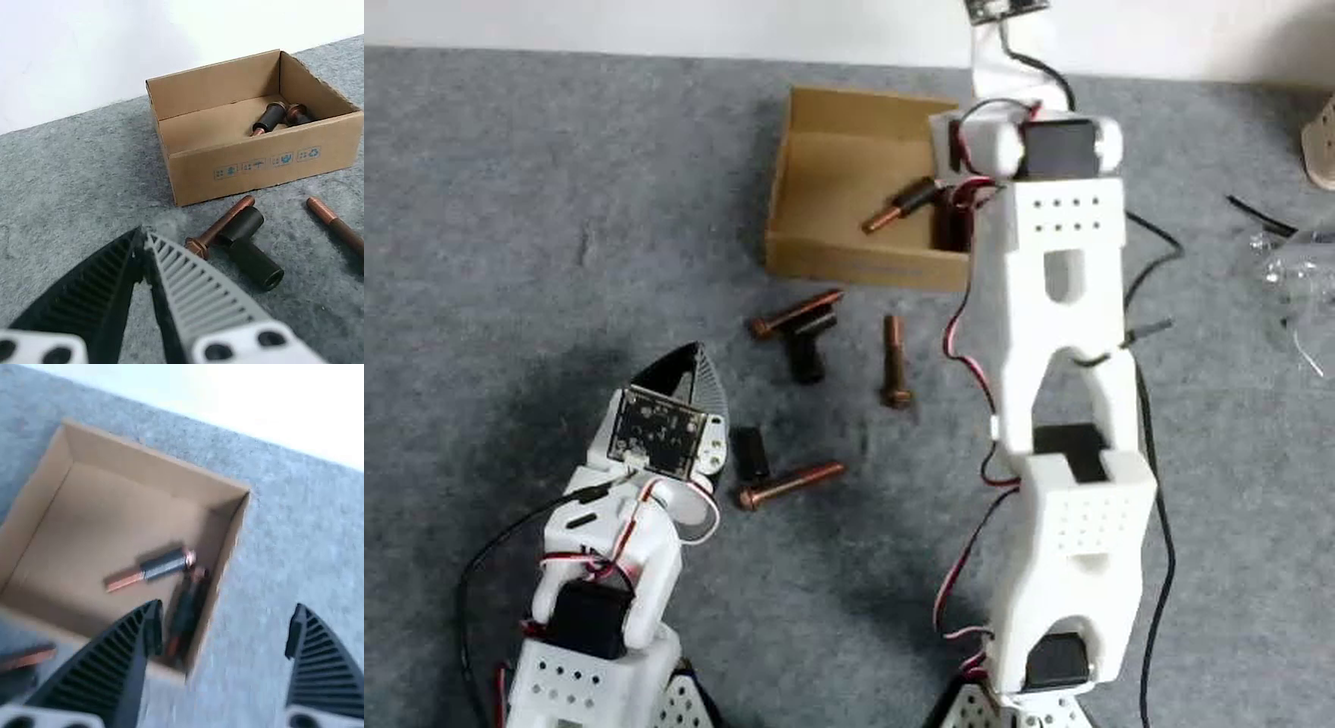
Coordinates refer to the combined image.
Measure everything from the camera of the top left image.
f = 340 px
Now determine: the bolt at (221, 226) or the white wall at (72, 54), which is farther from the camera?
The white wall
Say the depth of pixel (191, 232). Use cm.
~26.4 cm
Guess how far pixel (342, 220) is from the lens. Use cm.
~25.1 cm
how far away is the bolt at (221, 226) from the white wall at (72, 54)
Use cm.
~29.0 cm
